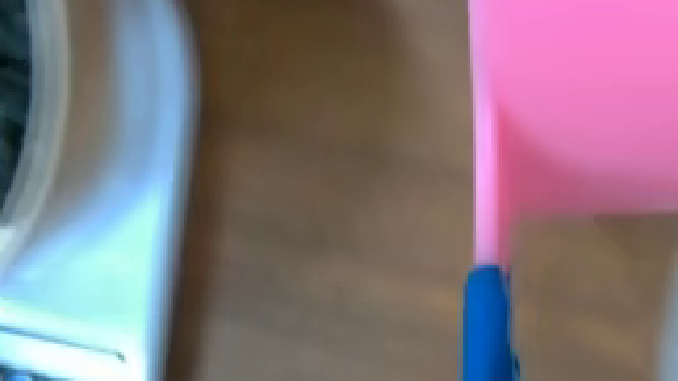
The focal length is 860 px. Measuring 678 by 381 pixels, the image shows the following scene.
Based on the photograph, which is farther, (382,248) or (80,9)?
(382,248)

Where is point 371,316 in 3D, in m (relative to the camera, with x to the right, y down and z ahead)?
(0.013, 0.046, 0.314)

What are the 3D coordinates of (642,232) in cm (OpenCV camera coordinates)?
(10.5, 1.4, 28.2)

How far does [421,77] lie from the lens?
0.300 meters

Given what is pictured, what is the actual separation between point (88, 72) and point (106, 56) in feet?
0.074

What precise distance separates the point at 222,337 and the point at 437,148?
10.9 cm

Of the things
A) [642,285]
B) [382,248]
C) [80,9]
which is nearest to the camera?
[80,9]

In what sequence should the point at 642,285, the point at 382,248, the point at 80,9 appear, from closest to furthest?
the point at 80,9 < the point at 642,285 < the point at 382,248

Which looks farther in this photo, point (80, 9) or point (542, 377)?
point (542, 377)

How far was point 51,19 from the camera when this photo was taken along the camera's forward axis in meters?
0.220

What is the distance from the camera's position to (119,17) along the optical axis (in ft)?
0.925

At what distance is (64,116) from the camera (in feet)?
0.734

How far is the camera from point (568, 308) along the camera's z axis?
0.292 meters

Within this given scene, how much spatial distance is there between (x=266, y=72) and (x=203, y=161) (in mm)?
41

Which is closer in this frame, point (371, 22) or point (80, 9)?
point (80, 9)

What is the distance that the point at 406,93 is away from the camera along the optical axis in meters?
0.302

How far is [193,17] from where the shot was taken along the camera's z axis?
0.322 metres

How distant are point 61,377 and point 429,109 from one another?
0.163m

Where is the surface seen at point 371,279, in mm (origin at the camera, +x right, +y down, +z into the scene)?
(13, 33, 312)

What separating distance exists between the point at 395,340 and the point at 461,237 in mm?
46

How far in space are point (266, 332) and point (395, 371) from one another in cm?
5.0

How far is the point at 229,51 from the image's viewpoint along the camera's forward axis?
0.319 metres

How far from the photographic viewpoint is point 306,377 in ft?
1.060
